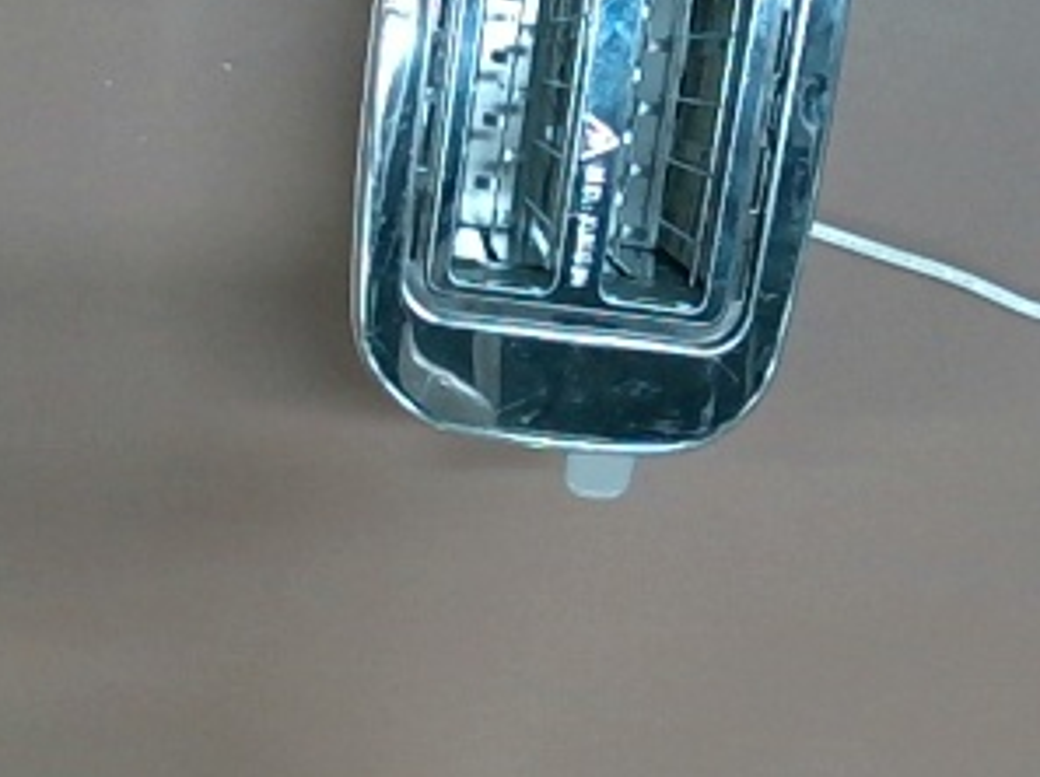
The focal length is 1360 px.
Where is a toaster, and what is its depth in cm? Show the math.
Location: (607, 64)
Endpoints: (373, 39), (827, 104)
Size in pixels = sqrt((827 - 373)^2 + (104 - 39)^2) = 459 px
Actual size: about 15.4 cm
Depth = focal length * actual size / size in pixels = 1360 * 15.4 / 459 = 45.6 cm
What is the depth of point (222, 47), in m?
0.614
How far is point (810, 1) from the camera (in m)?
0.449
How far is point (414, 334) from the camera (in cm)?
46.2
